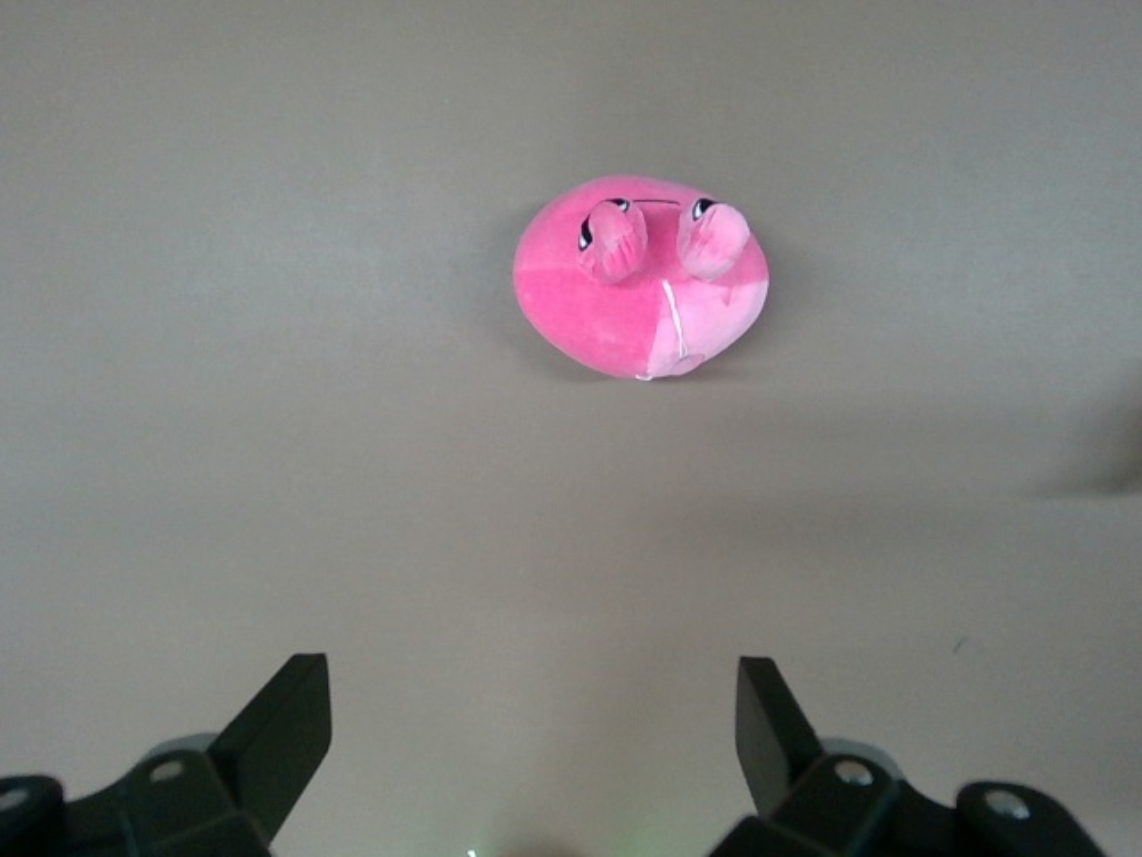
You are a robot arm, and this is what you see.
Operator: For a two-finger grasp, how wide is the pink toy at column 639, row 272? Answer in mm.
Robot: 184 millimetres.
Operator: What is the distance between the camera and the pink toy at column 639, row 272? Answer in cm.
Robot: 46.4 centimetres.
